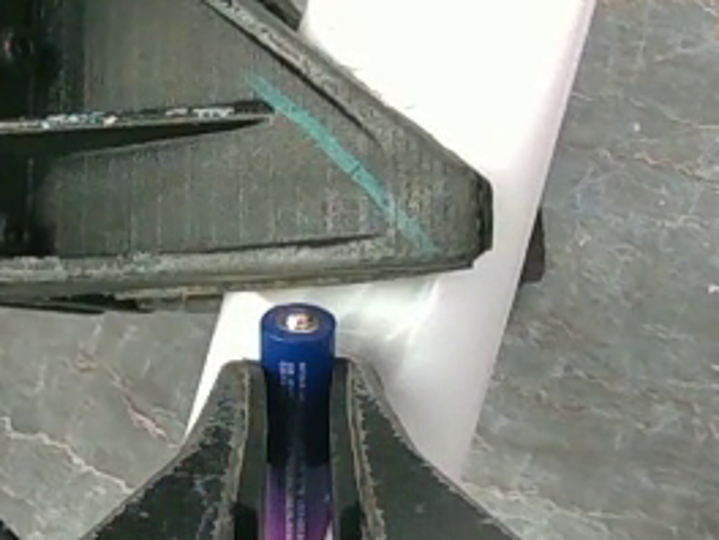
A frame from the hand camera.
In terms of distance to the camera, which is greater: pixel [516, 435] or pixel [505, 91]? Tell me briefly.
That's pixel [516, 435].
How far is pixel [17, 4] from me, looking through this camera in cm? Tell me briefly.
Its depth is about 16.9 centimetres.
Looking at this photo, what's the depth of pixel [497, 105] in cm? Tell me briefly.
About 15.2 centimetres.
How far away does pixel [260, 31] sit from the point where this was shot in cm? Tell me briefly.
Roughly 15.2 centimetres from the viewpoint.
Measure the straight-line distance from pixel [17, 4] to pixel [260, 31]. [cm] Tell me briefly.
4.5 centimetres or so.
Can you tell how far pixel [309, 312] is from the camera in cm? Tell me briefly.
Its depth is about 14.8 centimetres.
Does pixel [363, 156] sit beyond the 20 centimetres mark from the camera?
Nope
